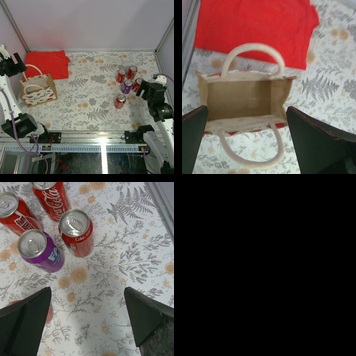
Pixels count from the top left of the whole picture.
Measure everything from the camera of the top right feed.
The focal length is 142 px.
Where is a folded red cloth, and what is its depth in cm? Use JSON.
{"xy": [256, 25], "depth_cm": 44.0}
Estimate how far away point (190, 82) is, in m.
0.417
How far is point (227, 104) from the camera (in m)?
0.437
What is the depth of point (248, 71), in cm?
32.6
